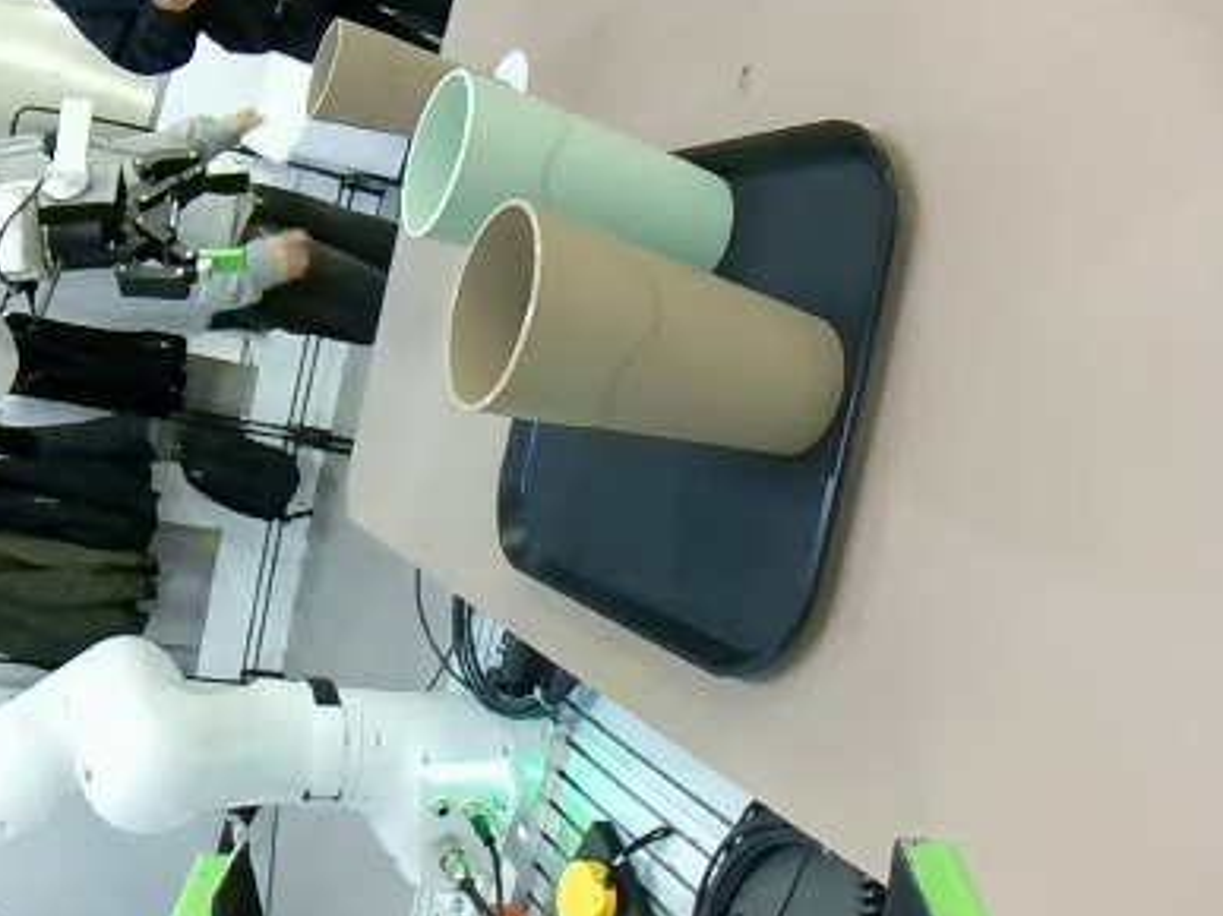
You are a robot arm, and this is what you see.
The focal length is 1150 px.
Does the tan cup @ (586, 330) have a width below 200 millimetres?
yes
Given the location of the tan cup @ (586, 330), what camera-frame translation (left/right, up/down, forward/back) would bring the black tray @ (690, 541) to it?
left 59 millimetres, up 77 millimetres, back 162 millimetres
